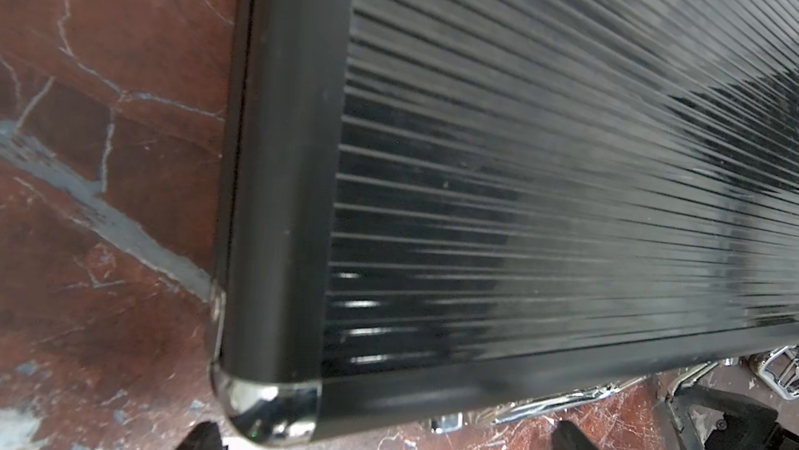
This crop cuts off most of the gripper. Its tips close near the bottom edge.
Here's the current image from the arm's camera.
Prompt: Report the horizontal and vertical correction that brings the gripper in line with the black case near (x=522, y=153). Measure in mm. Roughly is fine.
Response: right 29 mm; up 54 mm

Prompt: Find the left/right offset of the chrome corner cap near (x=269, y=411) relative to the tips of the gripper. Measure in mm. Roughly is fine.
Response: left 24 mm

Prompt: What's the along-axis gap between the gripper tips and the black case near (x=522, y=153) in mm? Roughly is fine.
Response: approx. 38 mm

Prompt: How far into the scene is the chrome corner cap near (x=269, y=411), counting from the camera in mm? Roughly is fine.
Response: approx. 68 mm

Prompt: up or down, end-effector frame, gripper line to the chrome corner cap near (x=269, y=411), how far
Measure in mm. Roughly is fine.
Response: up 30 mm

